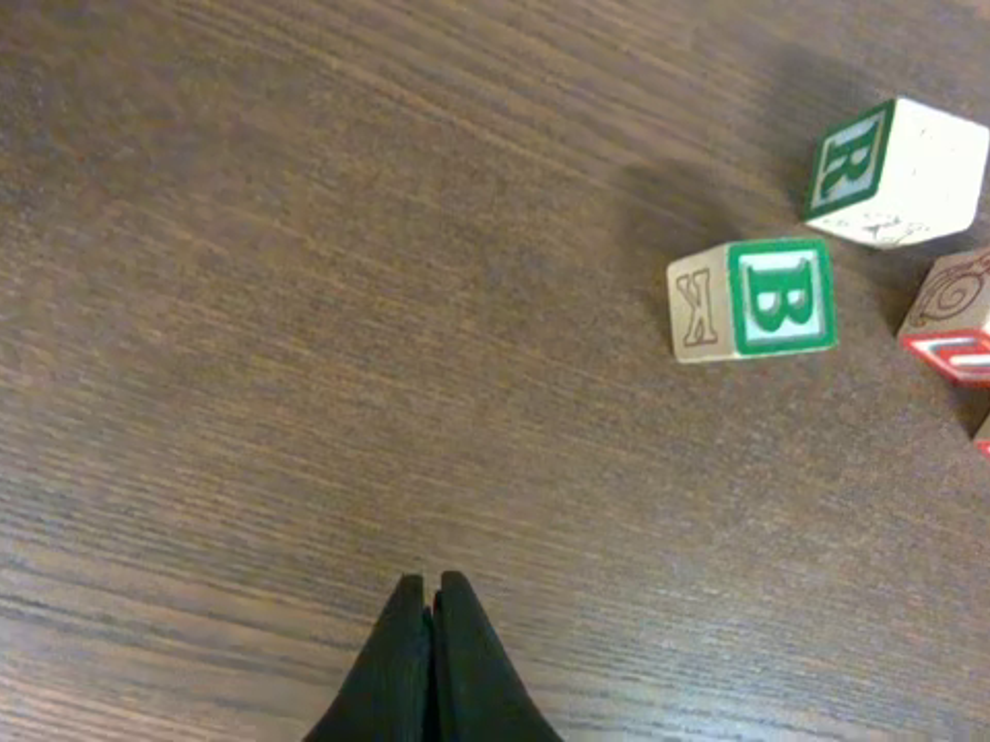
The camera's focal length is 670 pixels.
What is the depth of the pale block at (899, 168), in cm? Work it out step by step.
True size ≈ 4.2 cm
Edges: (882, 246), (914, 101)
Apparent size = √((914 − 882)² + (246 − 101)²) = 148 px
Depth = focal length × true size / apparent size = 670 × 4.2 / 148 = 19.0 cm
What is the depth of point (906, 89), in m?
0.218
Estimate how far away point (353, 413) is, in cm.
18.5
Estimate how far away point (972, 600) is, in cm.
21.4
